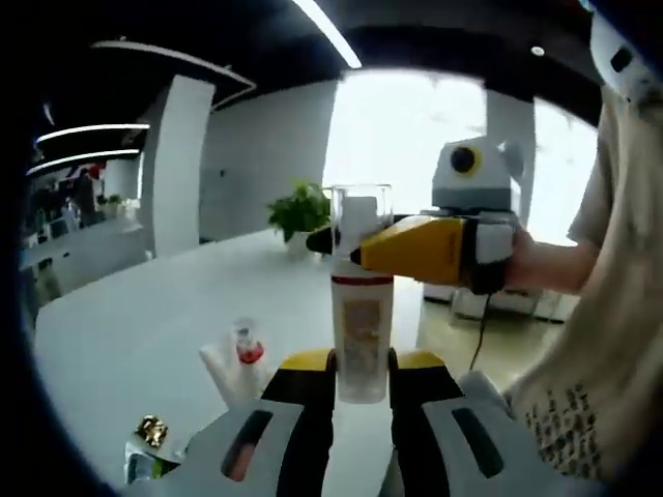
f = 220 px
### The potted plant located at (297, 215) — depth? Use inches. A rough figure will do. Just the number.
38

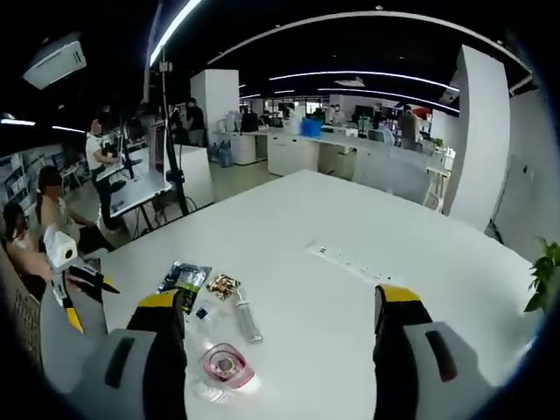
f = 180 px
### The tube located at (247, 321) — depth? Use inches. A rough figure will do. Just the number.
11

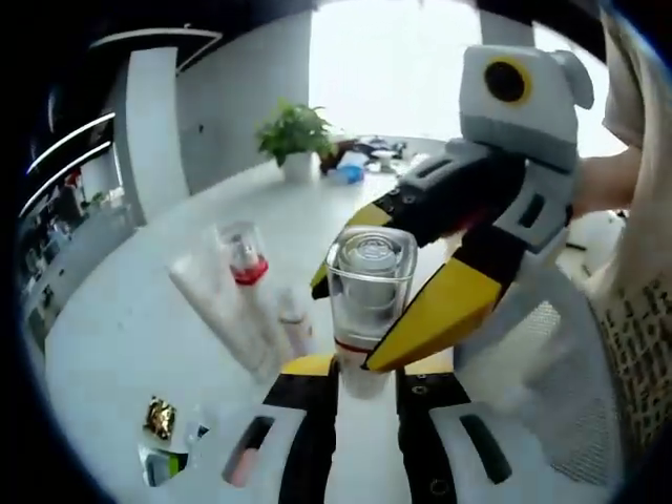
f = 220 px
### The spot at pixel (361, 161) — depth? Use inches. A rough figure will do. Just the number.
34

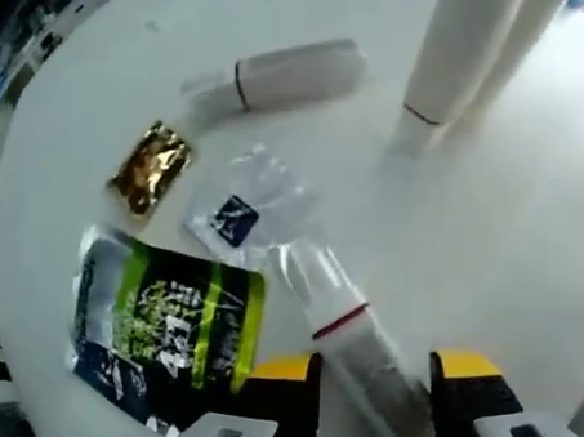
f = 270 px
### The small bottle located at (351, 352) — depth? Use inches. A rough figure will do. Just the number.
4

